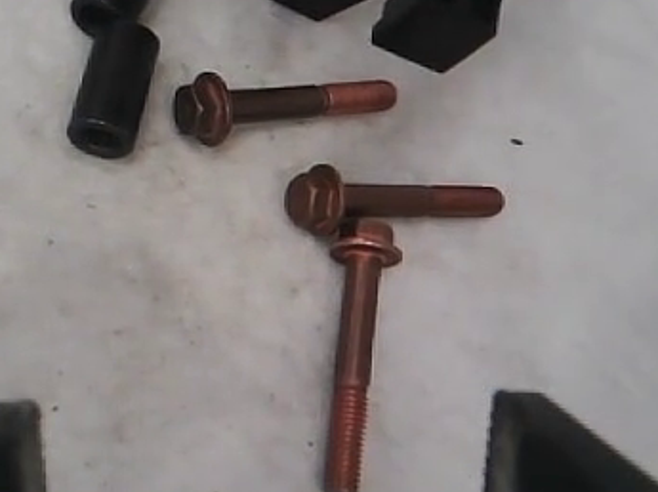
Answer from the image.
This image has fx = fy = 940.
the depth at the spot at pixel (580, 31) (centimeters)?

34.9cm

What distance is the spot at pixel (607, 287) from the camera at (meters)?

0.313m

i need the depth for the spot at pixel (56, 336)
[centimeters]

22.3cm

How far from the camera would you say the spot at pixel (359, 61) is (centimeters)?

29.5cm

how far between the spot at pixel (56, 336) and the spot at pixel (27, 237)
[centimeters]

2.6cm

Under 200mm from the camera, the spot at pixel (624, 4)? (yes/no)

no

